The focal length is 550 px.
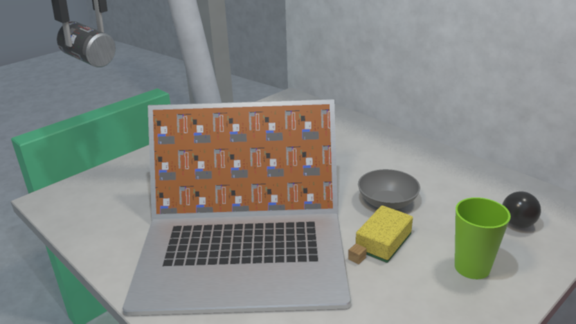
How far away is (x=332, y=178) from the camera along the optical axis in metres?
1.036

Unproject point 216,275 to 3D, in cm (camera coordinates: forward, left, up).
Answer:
(89.8, 11.7, -18.6)

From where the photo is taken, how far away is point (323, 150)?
103.5cm

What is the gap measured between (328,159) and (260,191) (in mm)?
143

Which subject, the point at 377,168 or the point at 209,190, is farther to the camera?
the point at 377,168

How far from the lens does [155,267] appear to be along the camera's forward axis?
92.0 centimetres

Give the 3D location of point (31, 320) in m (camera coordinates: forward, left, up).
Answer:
(2.108, 0.991, -0.611)

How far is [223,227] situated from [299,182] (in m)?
0.166

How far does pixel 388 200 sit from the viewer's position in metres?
1.082

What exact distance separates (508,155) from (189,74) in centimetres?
69.1

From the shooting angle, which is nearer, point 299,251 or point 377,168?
point 299,251

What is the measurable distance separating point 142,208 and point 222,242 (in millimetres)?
216

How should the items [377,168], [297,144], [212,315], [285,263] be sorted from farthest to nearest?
[377,168]
[297,144]
[285,263]
[212,315]

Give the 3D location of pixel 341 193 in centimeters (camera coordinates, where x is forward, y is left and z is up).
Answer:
(111.5, -10.8, -6.5)

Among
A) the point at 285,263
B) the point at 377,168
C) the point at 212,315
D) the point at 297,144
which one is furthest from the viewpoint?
the point at 377,168

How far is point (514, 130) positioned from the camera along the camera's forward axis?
1.138 m

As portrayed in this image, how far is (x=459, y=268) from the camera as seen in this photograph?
2.936ft

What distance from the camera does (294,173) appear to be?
103.6 centimetres

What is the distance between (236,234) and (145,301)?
20.7 cm

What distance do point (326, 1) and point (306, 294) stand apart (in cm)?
81.0

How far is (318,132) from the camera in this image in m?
1.035

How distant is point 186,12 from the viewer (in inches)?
39.70
